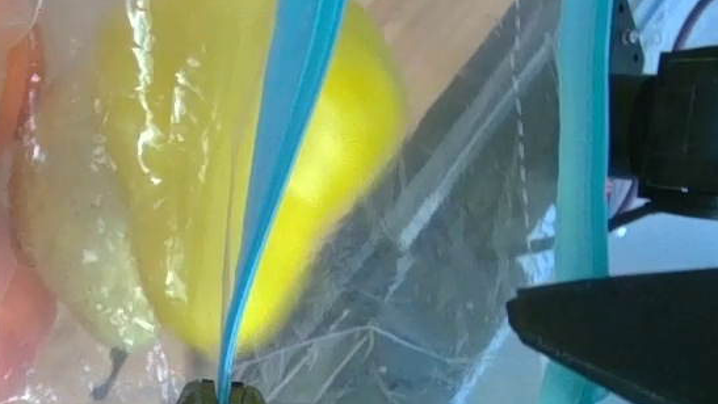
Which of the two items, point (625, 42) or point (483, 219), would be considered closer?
point (483, 219)

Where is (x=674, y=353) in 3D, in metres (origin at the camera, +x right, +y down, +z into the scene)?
(0.059, 0.030, 0.171)

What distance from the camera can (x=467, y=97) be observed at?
0.521 metres

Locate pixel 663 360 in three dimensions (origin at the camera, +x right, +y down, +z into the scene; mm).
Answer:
(57, 31, 170)

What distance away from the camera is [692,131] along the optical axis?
0.469 meters

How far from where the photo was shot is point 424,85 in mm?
492

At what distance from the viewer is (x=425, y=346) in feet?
1.674

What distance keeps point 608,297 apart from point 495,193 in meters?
0.359

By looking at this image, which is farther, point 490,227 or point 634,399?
point 490,227

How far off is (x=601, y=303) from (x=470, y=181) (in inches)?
13.47

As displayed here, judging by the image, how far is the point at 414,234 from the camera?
1.629 feet

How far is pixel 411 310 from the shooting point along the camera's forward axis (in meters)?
0.499

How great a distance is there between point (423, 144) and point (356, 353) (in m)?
0.123

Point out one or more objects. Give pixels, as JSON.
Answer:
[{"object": "smooth yellow pear", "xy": [244, 144]}, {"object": "thin light-blue zipper strip", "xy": [288, 114]}]

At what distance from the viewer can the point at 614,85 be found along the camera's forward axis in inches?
20.25

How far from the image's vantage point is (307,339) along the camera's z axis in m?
0.444
